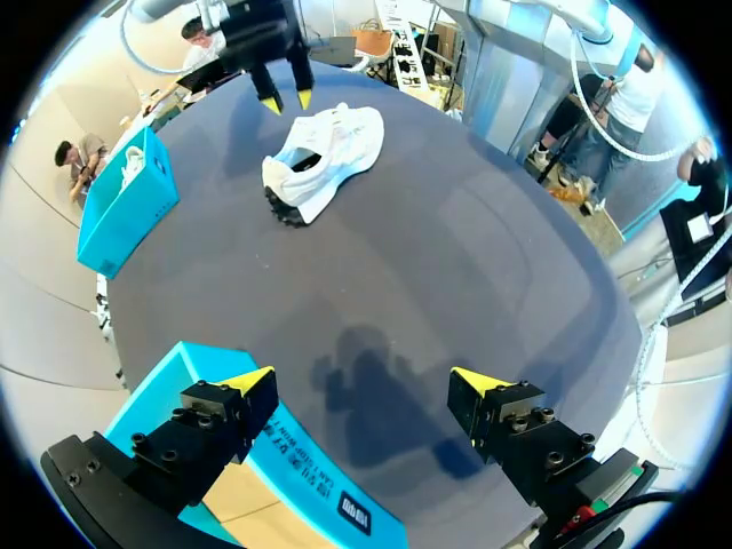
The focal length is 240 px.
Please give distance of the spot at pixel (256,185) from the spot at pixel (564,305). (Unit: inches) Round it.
The distance is about 24 inches.
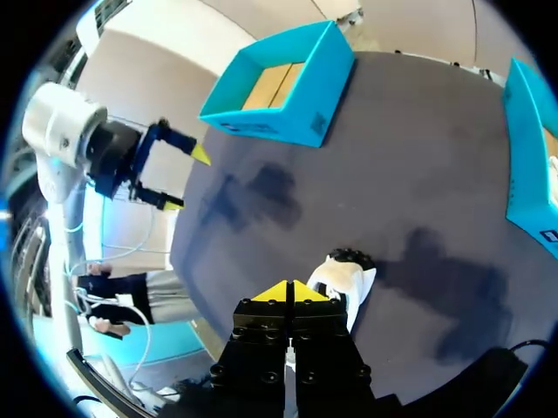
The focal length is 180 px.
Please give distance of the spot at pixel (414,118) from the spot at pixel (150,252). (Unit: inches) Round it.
The distance is about 94 inches.
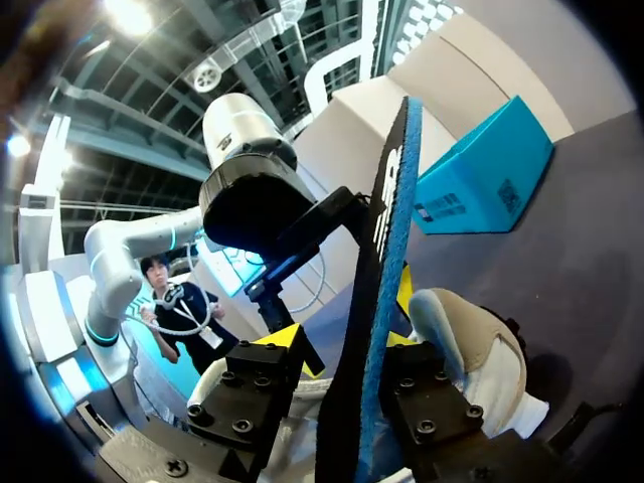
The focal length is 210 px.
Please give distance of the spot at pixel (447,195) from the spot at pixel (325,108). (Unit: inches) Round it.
The distance is about 65 inches.
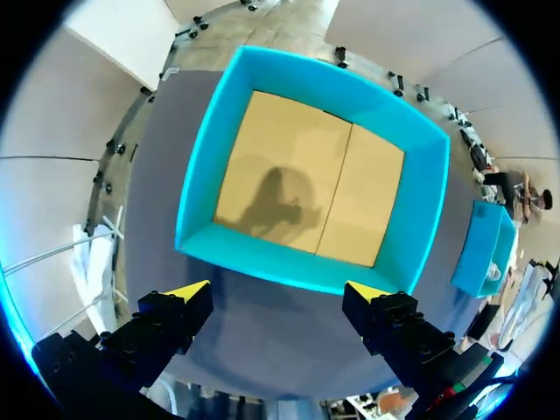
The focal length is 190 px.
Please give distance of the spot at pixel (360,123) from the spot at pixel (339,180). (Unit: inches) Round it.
The distance is about 5 inches.
